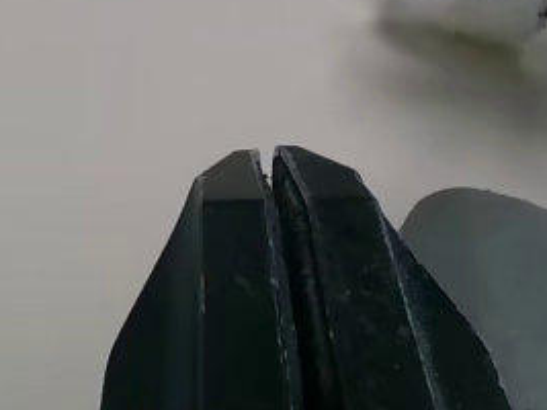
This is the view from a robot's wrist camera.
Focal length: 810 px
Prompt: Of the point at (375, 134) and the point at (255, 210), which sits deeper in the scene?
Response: point at (375, 134)

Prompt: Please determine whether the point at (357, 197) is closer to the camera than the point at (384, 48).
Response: Yes.

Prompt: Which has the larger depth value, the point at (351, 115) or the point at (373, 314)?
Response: point at (351, 115)

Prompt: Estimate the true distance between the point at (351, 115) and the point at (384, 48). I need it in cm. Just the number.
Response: 5.3

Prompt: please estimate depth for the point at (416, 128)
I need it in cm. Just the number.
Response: 28.3

